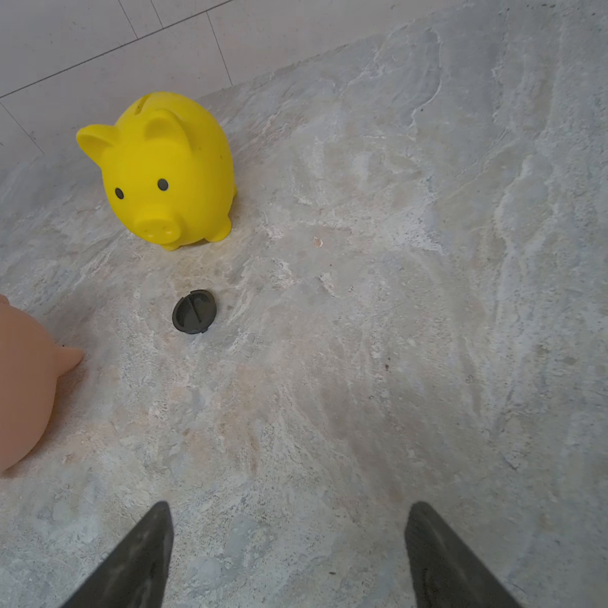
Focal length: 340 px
Suppose a life-size photo of the yellow piggy bank is scaled to the real-world size of the round black cap at pixel (194, 313). Does it get reduced? Answer in JSON.
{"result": "yes"}

If you resized a life-size image of the yellow piggy bank to match the actual dimensions of the round black cap at pixel (194, 313), would you be shrinking it? Answer in JSON.
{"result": "yes"}

Which side of centre would the yellow piggy bank appear on in a copy of this photo wrongly mirrored left-to-right twice, left or right? Answer in JSON.
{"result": "left"}

